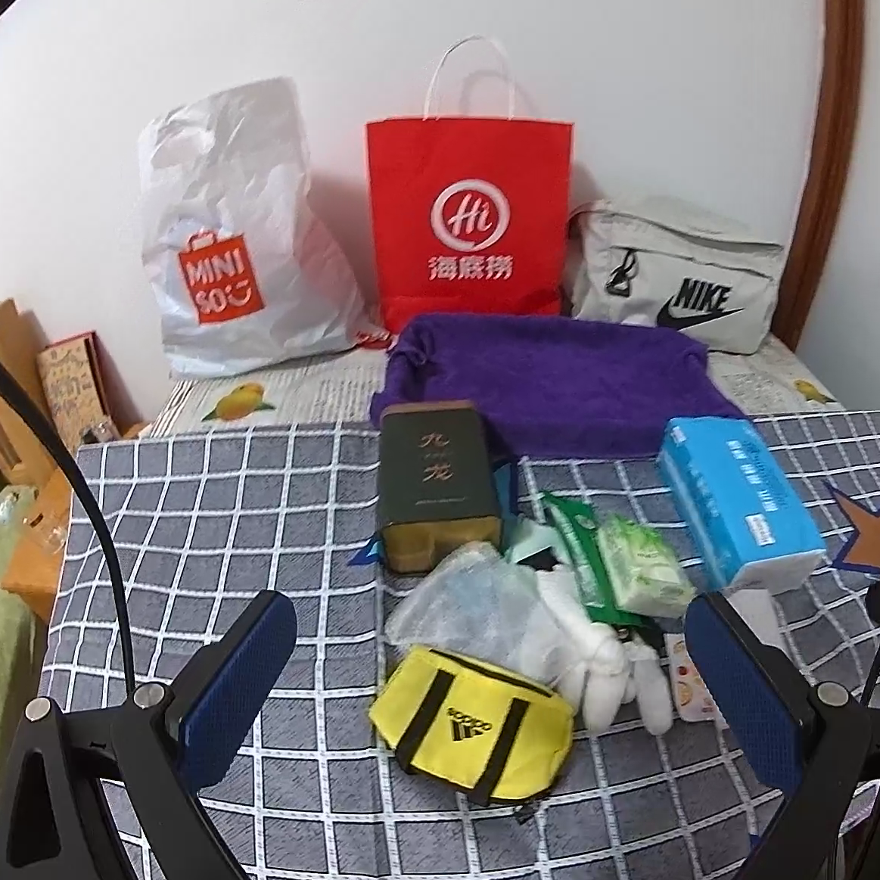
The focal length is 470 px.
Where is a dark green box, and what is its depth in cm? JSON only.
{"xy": [440, 486], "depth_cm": 30.3}
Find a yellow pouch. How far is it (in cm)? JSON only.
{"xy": [474, 732], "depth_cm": 22.7}
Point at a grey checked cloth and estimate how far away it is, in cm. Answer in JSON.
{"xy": [235, 512], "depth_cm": 34.8}
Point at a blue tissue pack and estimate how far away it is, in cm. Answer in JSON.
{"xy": [735, 501], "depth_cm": 31.1}
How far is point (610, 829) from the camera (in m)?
0.197
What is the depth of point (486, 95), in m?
0.479
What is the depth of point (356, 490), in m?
0.371
